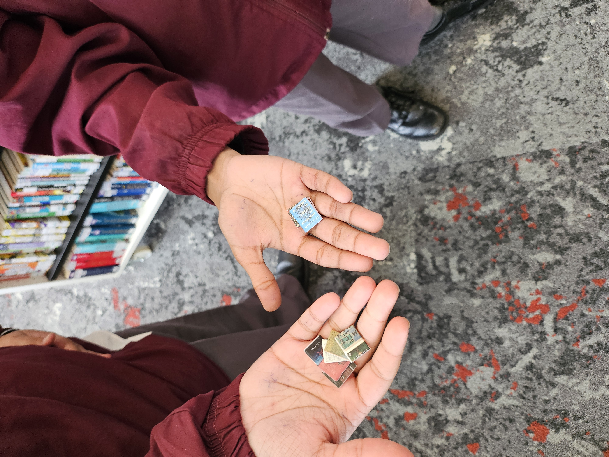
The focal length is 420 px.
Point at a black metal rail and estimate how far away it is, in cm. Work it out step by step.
Pixel: (80, 215)
Endpoints: (50, 280), (111, 155)
Span in the image = sqrt((111 - 50)^2 + (280 - 155)^2) = 139 px
Actual span ≈ 37.3 cm
Depth = focal length * actual span / span in the image = 420 * 37.3 / 139 = 112.7 cm
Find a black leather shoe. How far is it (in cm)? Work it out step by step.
Pixel: (414, 116)
Endpoints: (381, 89), (443, 133)
Span in the image = sqrt((443 - 381)^2 + (133 - 89)^2) = 76 px
Actual span ≈ 19.4 cm
Depth = focal length * actual span / span in the image = 420 * 19.4 / 76 = 107.2 cm
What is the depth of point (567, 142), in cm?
91.7
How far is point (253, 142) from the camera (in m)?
0.71
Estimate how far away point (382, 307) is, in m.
0.67
